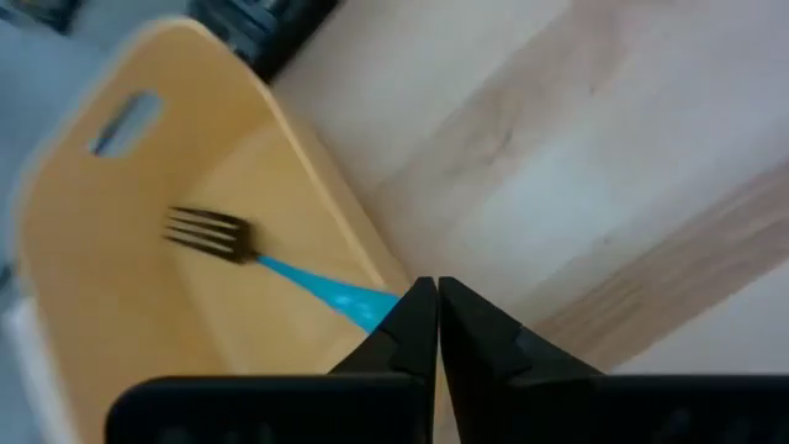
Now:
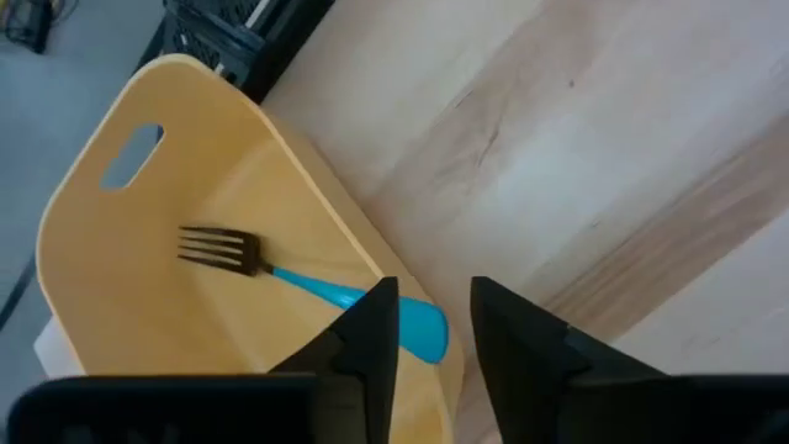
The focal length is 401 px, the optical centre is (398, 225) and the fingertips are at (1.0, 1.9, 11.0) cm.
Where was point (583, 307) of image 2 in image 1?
[589, 327]
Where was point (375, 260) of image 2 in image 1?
[371, 258]
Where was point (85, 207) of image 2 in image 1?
[75, 176]
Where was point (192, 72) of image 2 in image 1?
[199, 40]
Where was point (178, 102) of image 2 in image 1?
[182, 73]
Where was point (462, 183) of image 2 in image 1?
[470, 185]
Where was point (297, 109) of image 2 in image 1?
[305, 95]
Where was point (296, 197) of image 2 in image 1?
[294, 186]
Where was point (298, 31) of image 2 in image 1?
[313, 15]
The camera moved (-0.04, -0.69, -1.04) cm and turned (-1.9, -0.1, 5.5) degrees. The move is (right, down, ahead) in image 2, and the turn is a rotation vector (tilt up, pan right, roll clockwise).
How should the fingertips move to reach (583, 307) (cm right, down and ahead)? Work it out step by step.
Match in image 1: (589, 327)
Lens distortion: small, but there's too little parallax to triangulate reliably
Depth ≈ 17.4 cm
Right of the camera = (x - centre x) · depth / focal length = (583 - 398) · 17.4 / 401 = 8.0 cm
Down from the camera = (y - centre y) · depth / focal length = (307 - 225) · 17.4 / 401 = 3.6 cm
From the fingertips = (right, down, depth) - fingertips = (8.0, 3.6, 17.4) - (1.0, 1.9, 11.0) = (7.0, 1.7, 6.4) cm
Between the fingers? no
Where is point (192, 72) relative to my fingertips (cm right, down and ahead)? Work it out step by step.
Match in image 1: (199, 40)
Lens distortion: small
With the camera's turn undone = (199, 40) rotated by (1.9, 0.1, -5.5) degrees = (179, 44)
Shift in y = 44 - 72 = -28 px
Pixels from centre = 44 - 225 = -181 px
Depth = (focal length · move down - pixels from centre · move ahead) / shift = (401 · (-0.69) - (-181) · (-1.04)) / (-28) = (-276.69 - 188.24) / (-28) = -464.93 / (-28) = 16.6 cm
Right of the camera = (x - centre x) · depth / focal length = (192 - 398) · 16.6 / 401 = -8.5 cm
Down from the camera = (y - centre y) · depth / focal length = (72 - 225) · 16.6 / 401 = -6.3 cm
From the fingertips = (right, down, depth) - fingertips = (-8.5, -6.3, 16.6) - (1.0, 1.9, 11.0) = (-9.5, -8.2, 5.6) cm
Between the fingers? no
